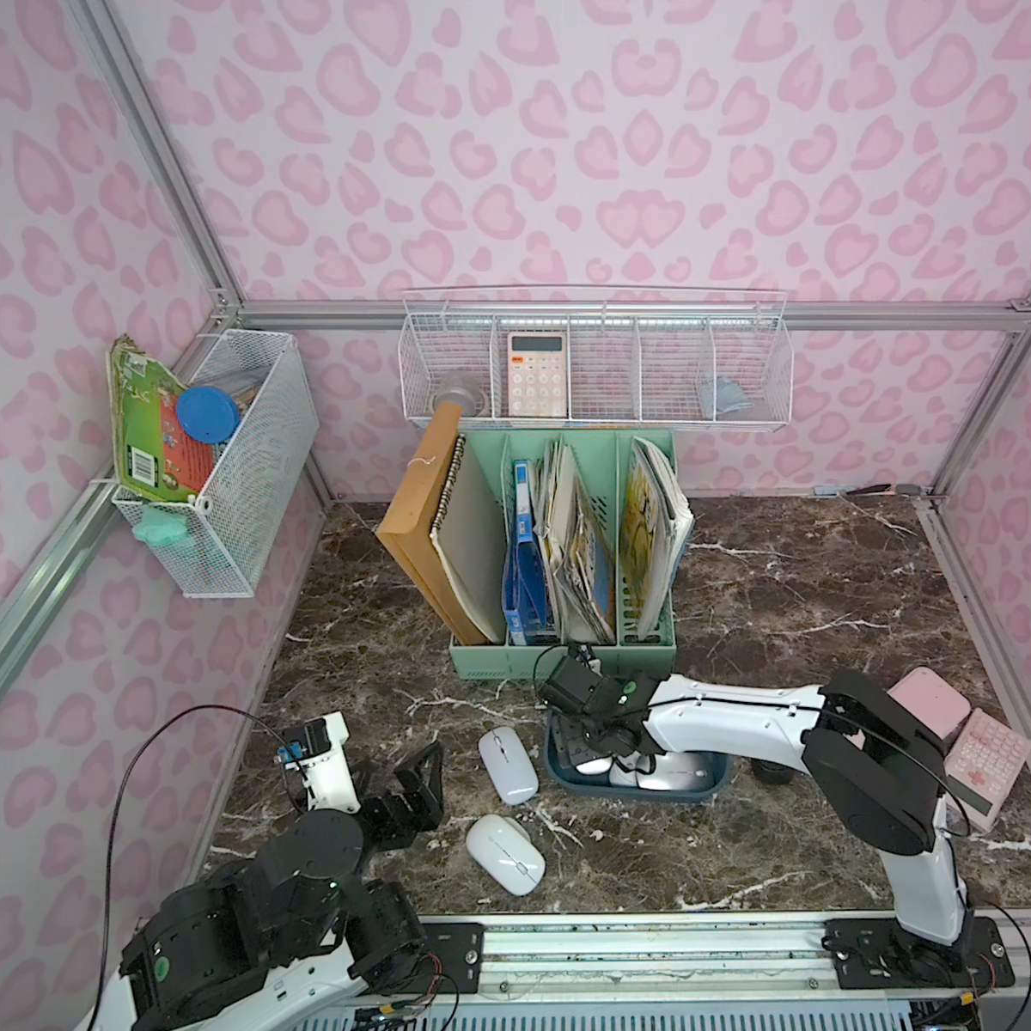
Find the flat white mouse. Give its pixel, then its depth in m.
(502, 849), 0.797 m
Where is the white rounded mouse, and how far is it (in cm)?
(514, 776), 87.7 cm
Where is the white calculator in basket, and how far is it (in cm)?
(537, 360), 95.3 cm
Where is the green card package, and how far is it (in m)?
(152, 452), 0.703 m
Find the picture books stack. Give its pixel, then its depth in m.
(567, 510), 0.896 m
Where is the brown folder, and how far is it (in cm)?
(405, 530), 73.7 cm
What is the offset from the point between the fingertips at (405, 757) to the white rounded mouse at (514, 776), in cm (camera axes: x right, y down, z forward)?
9.1, 8.7, 18.8
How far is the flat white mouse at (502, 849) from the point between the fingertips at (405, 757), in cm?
20.3
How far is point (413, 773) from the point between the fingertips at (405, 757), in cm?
10.4
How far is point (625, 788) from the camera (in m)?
0.86
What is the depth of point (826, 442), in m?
1.18
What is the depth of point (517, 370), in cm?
96.1
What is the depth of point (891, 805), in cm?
48.7
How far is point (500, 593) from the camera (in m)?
0.89
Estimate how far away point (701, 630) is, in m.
1.04
